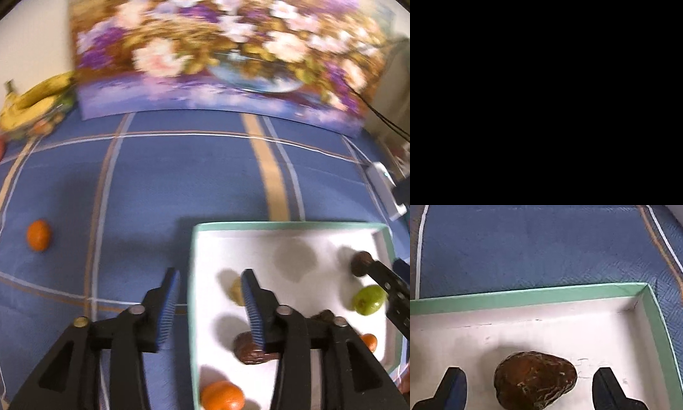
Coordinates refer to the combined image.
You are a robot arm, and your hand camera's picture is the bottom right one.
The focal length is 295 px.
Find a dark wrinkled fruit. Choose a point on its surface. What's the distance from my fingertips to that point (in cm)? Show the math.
Where the fingertips would meet: at (529, 379), depth ≈ 12.9 cm
Dark wrinkled fruit: at (534, 387), depth ≈ 14.3 cm
Ahead = object depth − fingertip depth = 14.3 − 12.9 = 1.4 cm
Right of the fingertips ≈ 0.3 cm
Down from the fingertips ≈ 0.8 cm
Distance = √(ahead² + right² + down²) = √(1.4² + 0.3² + 0.8²) = 1.6 cm
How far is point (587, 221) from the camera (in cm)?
23.5
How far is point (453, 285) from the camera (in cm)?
20.6
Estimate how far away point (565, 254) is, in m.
0.22
